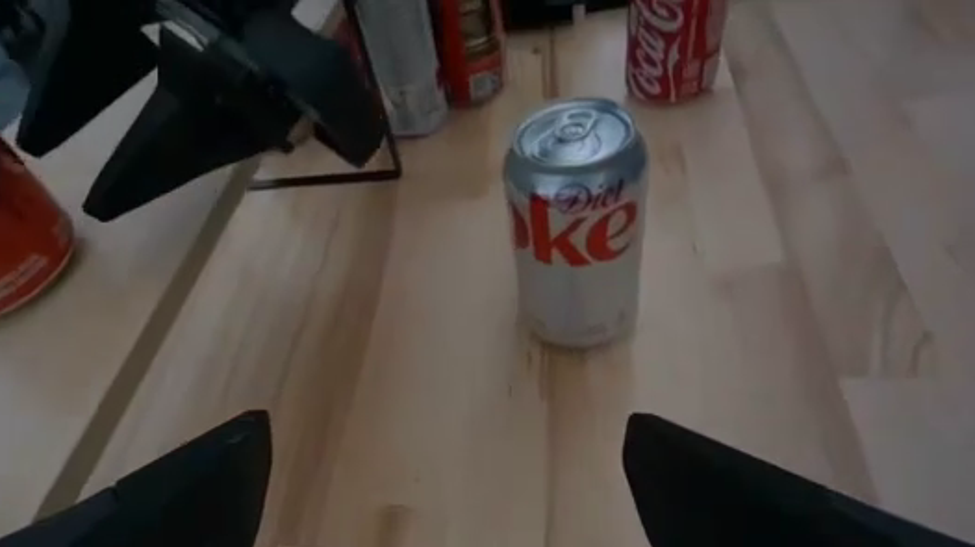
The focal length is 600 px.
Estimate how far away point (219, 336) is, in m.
0.416
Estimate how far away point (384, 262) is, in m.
0.423
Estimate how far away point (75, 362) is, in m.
0.213
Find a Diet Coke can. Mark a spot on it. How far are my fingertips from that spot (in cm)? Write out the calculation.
Where the fingertips would meet: at (454, 444), depth: about 11.0 cm
Diet Coke can: at (575, 221), depth: about 26.4 cm
Forward = object depth - fingertip depth = 26.4 - 11.0 = 15.4 cm
Right of the fingertips: about 6.8 cm
Down from the fingertips: about -7.1 cm
Straight-line distance = sqrt(forward^2 + right^2 + down^2) = sqrt(15.4^2 + 6.8^2 + (-7.1)^2) = 18.3 cm
